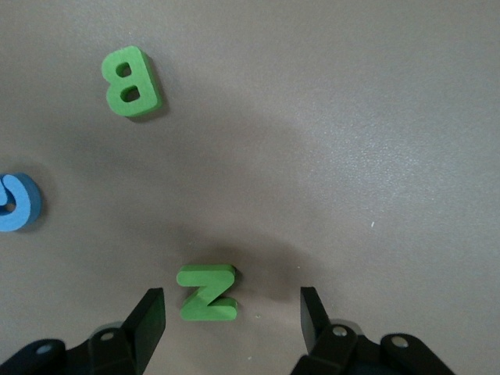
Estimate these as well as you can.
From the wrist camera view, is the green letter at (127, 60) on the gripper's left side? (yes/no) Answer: Yes.
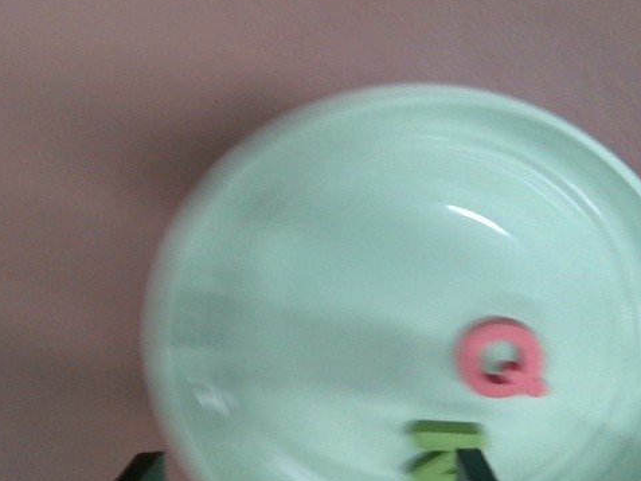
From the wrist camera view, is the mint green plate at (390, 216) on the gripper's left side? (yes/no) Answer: No.
